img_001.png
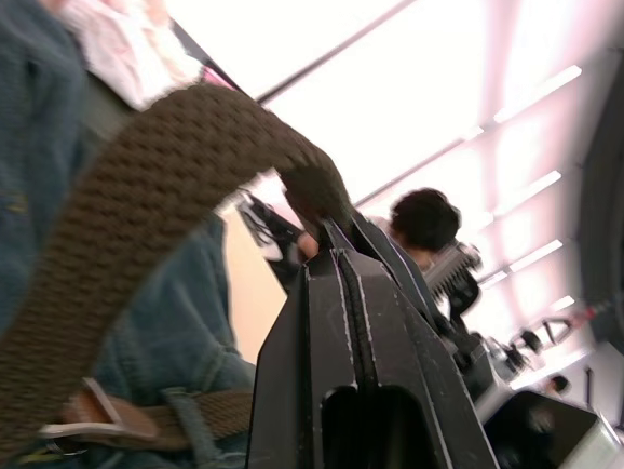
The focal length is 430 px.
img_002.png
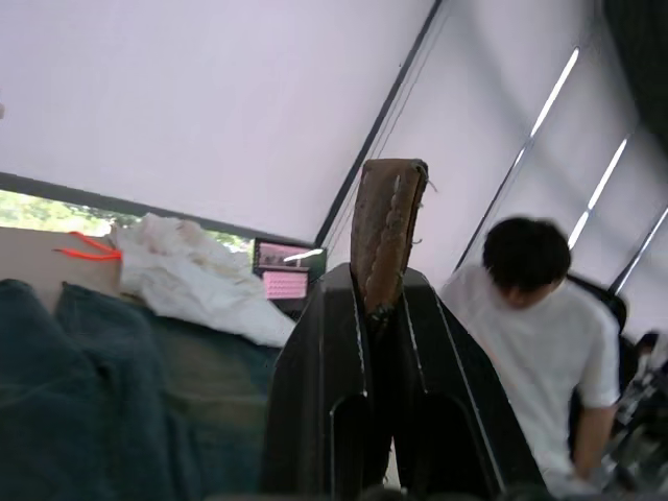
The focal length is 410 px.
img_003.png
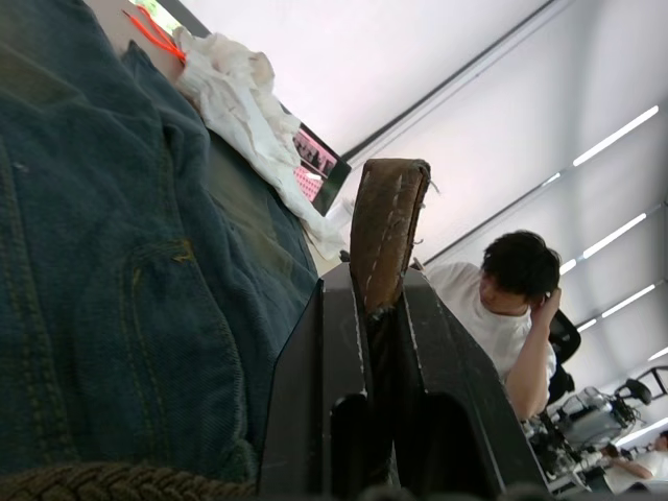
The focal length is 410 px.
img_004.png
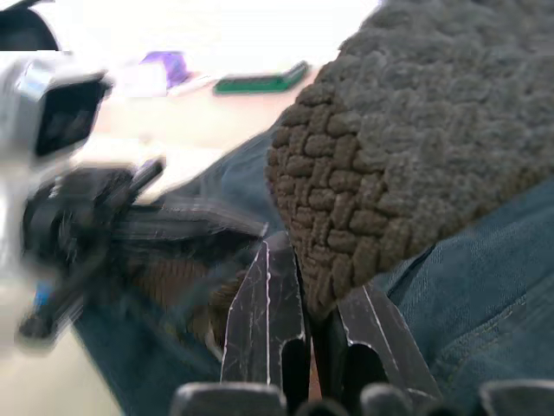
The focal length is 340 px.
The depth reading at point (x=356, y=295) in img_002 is 3.0 inches.
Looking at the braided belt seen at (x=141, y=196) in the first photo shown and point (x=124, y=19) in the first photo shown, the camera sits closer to the braided belt seen at (x=141, y=196) in the first photo shown.
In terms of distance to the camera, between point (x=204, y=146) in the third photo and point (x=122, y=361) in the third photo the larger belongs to point (x=204, y=146) in the third photo.
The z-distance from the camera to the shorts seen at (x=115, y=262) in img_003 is 7.5 inches.
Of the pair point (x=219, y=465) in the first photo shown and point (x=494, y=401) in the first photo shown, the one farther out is point (x=219, y=465) in the first photo shown.
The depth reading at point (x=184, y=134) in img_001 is 3.0 inches.
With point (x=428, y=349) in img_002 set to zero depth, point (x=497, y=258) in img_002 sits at 33.2 inches.
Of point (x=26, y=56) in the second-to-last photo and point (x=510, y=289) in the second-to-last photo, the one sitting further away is point (x=510, y=289) in the second-to-last photo.
